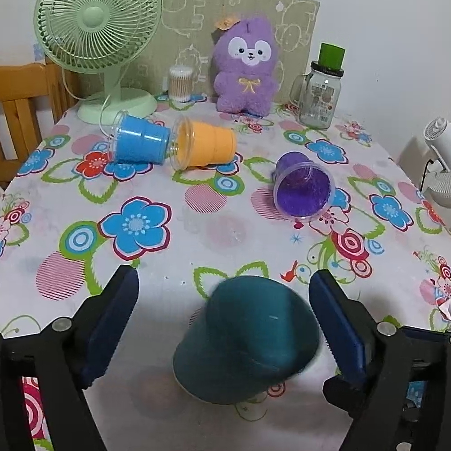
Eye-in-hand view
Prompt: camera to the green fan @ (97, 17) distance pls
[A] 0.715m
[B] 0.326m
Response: [B] 0.326m

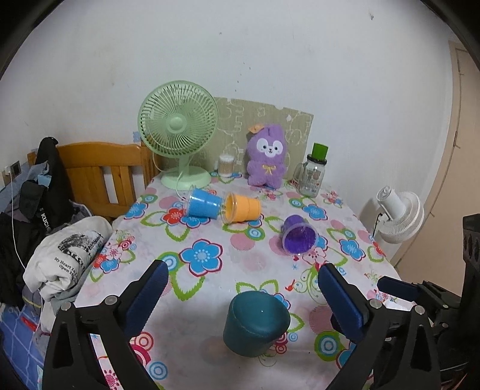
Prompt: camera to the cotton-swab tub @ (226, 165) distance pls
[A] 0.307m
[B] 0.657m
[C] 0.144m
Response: [B] 0.657m

